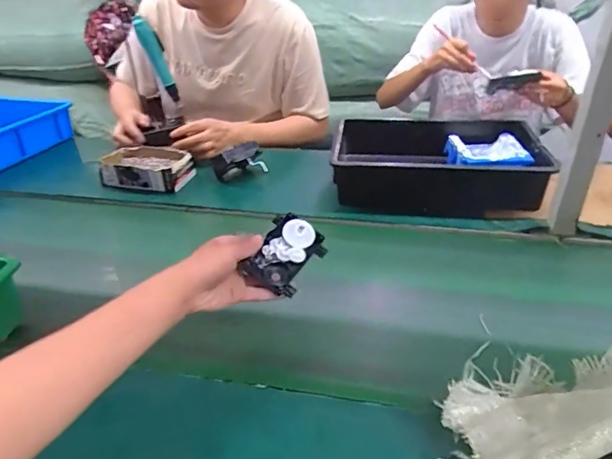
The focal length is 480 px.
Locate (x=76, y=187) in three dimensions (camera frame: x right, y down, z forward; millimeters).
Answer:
(-501, -92, 1051)

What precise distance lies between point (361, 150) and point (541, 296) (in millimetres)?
550

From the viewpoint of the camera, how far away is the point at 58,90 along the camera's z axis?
2.104 m

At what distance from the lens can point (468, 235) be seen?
2.704 feet

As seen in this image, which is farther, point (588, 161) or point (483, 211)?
point (483, 211)

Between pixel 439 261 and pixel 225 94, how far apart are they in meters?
0.812

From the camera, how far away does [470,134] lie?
108.8cm

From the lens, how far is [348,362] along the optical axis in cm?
59.7

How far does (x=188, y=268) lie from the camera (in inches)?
21.25

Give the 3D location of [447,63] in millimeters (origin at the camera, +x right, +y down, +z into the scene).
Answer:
(328, -385, 1114)

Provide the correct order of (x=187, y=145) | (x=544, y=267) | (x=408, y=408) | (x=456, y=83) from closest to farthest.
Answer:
(x=408, y=408), (x=544, y=267), (x=187, y=145), (x=456, y=83)

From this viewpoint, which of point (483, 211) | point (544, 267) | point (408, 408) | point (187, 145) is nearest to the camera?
point (408, 408)

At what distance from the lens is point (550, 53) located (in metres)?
1.277

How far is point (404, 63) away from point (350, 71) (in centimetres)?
36.9

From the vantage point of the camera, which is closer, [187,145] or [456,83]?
[187,145]

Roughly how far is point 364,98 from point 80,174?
3.329 feet

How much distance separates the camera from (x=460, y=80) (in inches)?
54.98

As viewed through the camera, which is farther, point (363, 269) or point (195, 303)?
point (363, 269)

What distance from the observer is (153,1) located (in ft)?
4.772

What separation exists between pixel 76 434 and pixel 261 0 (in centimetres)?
111.2

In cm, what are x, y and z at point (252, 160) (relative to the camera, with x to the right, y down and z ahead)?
(-12.2, -15.7, 109.5)

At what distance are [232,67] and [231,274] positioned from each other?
0.855m

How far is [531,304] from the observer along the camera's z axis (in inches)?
27.65
